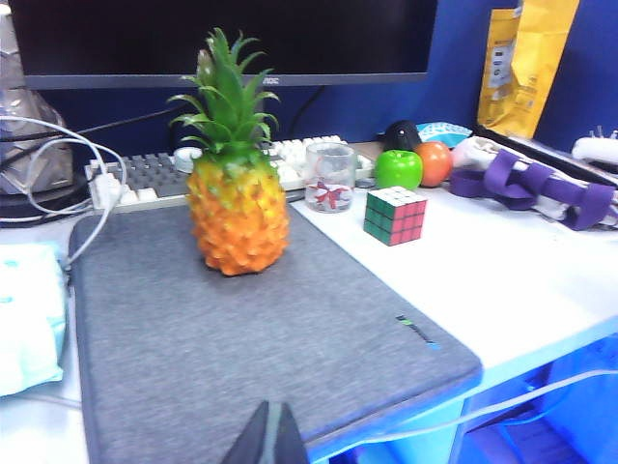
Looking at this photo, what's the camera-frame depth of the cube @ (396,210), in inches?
21.3
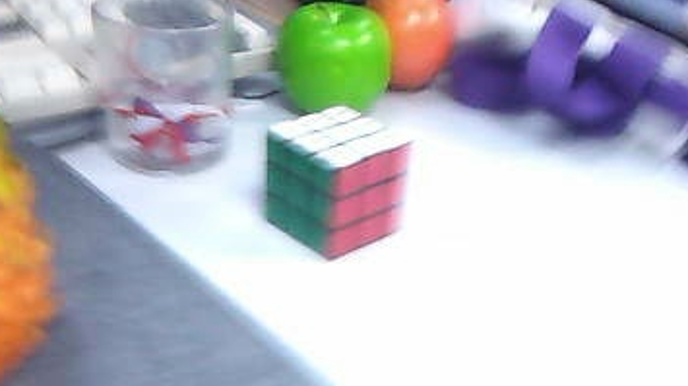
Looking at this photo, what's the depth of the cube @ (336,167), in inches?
17.3
